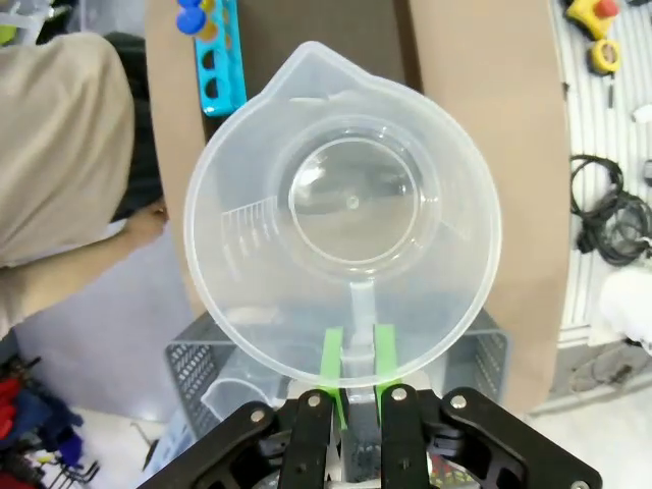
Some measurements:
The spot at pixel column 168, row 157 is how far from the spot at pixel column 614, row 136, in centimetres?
about 79.4cm
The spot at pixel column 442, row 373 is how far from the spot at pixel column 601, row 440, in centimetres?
about 148.1cm
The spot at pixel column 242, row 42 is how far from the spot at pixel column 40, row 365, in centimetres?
about 266.4cm
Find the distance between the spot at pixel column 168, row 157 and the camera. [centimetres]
about 50.0cm
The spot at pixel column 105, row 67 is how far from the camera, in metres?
about 0.447m
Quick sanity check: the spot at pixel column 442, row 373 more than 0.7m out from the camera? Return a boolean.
false
